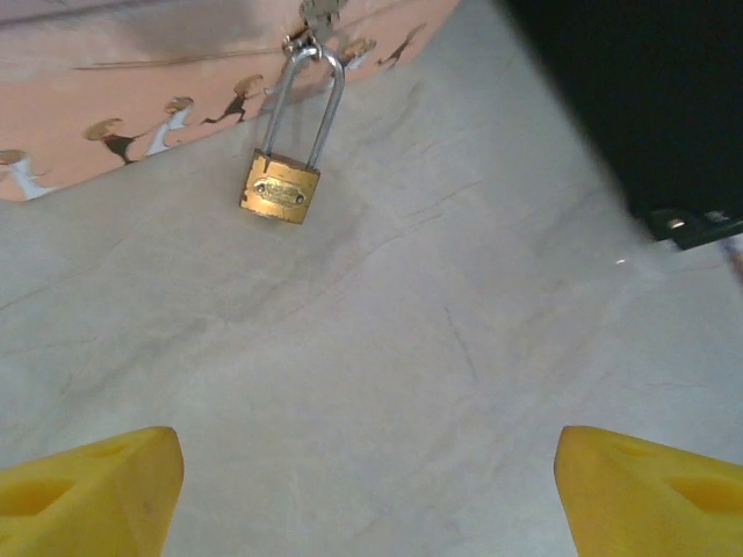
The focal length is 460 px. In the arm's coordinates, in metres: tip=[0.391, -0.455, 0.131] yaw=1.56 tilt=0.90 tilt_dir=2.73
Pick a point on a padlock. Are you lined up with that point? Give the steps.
Padlock: pixel (282, 182)
Spot straight below the gripper: (249, 450)
Gap right in the picture: about -0.001 m
Gap up in the picture: about 0.109 m
Picture right, in the arm's axes = (cos(yaw), sin(yaw)) = (cos(1.56), sin(1.56)) = (0.011, 1.000)
Picture up, in the arm's axes = (-sin(yaw), cos(yaw)) = (-1.000, 0.011)
Move = gap right * picture right + gap up * picture up = -0.001 * (0.011, 1.000) + 0.109 * (-1.000, 0.011) = (-0.109, 0.000) m
Goal = tip + move = (0.391, -0.455) + (-0.109, 0.000) = (0.282, -0.455) m
Length of the move = sqrt((-0.109)^2 + 0.000^2) = 0.109 m
Lined up (within 0.02 m)? 0.109 >= 0.02, so no
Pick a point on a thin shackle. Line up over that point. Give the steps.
Thin shackle: pixel (310, 51)
Spot straight below the gripper: (249, 450)
Gap right in the picture: about -0.004 m
Gap up in the picture: about 0.146 m
Picture right, in the arm's axes = (cos(yaw), sin(yaw)) = (cos(1.56), sin(1.56)) = (0.011, 1.000)
Picture up, in the arm's axes = (-sin(yaw), cos(yaw)) = (-1.000, 0.011)
Move = gap right * picture right + gap up * picture up = -0.004 * (0.011, 1.000) + 0.146 * (-1.000, 0.011) = (-0.146, -0.002) m
Goal = tip + move = (0.391, -0.455) + (-0.146, -0.002) = (0.245, -0.457) m
Length of the move = sqrt((-0.146)^2 + (-0.002)^2) = 0.146 m
Lined up to begin with (within 0.02 m)? 0.146 >= 0.02, so no
